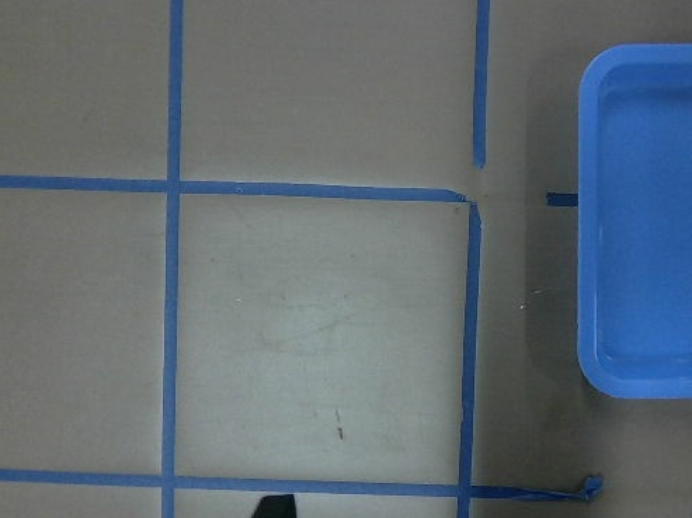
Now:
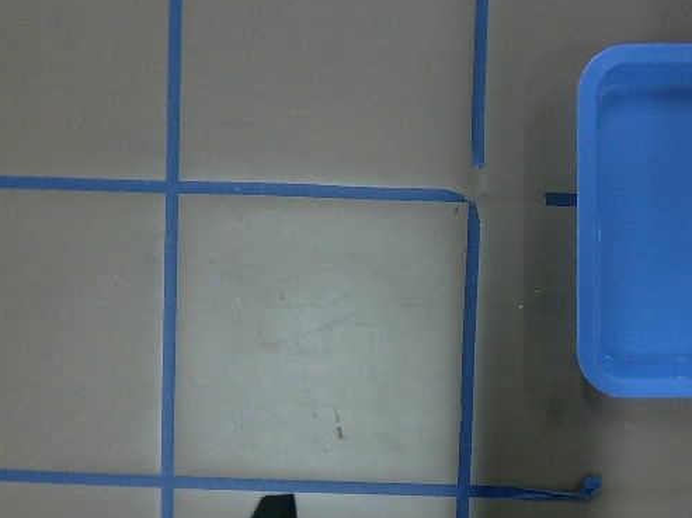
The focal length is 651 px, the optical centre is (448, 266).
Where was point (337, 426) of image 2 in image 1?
[338, 426]
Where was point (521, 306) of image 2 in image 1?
[522, 307]
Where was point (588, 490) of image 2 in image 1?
[589, 491]
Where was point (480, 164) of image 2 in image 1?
[481, 164]
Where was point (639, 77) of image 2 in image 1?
[640, 78]
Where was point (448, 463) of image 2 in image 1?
[449, 464]
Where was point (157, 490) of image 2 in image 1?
[158, 490]
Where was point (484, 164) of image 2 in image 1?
[485, 164]
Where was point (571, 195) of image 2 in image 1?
[573, 195]
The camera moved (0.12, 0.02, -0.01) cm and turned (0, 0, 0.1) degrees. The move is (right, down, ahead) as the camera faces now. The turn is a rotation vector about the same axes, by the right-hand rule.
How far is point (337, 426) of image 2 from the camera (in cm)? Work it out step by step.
Match in image 1: (338, 426)
Lens distortion: small
With the camera's turn undone = (338, 426) rotated by (0, 0, -0.1) degrees = (338, 426)
Parallax in x = 338 - 337 = 1 px, too small to triangulate
Depth ≈ 52.9 cm
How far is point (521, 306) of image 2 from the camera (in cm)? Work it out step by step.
Match in image 1: (522, 307)
Lens distortion: small
With the camera's turn undone = (522, 307) rotated by (0, 0, -0.1) degrees = (522, 307)
Parallax in x = 522 - 521 = 1 px, too small to triangulate
Depth ≈ 52.4 cm
